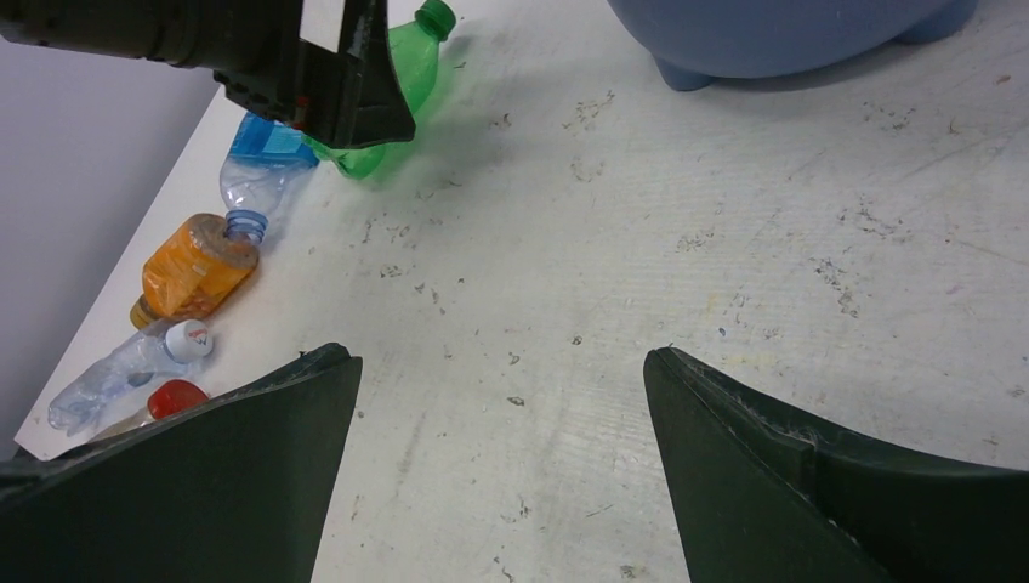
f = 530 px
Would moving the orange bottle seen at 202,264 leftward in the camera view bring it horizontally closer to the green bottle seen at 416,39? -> no
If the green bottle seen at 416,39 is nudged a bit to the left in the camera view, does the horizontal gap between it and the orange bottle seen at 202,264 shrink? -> yes
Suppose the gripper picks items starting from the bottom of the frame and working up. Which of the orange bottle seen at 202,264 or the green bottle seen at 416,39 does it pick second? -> the green bottle
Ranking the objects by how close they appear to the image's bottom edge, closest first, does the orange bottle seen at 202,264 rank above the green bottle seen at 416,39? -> yes
